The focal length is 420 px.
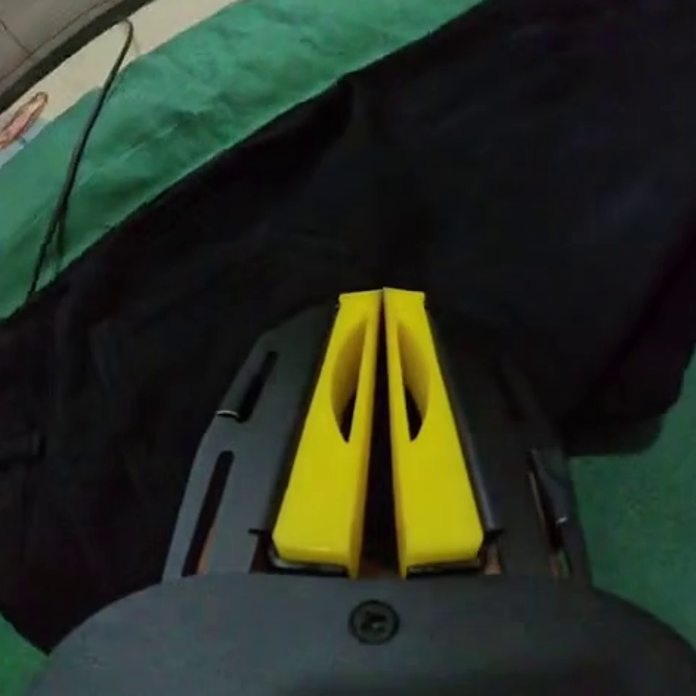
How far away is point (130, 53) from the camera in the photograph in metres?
0.385

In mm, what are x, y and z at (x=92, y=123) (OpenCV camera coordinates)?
(-260, -212, 332)

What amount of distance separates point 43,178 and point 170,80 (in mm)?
159

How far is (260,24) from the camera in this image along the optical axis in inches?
13.09

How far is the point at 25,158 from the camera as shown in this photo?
35.5 centimetres

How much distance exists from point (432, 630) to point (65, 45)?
44.87 inches

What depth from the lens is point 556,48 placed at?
24.3 centimetres

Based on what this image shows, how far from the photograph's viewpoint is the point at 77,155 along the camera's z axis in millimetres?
320

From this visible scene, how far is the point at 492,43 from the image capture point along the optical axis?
0.836 feet

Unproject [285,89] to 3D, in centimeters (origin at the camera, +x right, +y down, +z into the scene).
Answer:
(-5.8, -21.9, 31.1)

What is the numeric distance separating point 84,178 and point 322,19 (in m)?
0.266

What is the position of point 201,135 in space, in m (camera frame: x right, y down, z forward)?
(-0.129, -0.177, 0.315)

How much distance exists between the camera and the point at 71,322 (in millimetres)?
240

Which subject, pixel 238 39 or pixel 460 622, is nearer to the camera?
pixel 460 622

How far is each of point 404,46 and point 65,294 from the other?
32.0 cm

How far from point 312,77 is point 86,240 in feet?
0.790

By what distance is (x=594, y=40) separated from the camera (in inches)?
9.43

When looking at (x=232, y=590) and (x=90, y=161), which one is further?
(x=90, y=161)

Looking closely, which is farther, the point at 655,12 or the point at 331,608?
the point at 655,12

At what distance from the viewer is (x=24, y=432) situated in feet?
0.750

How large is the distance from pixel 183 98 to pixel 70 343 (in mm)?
237
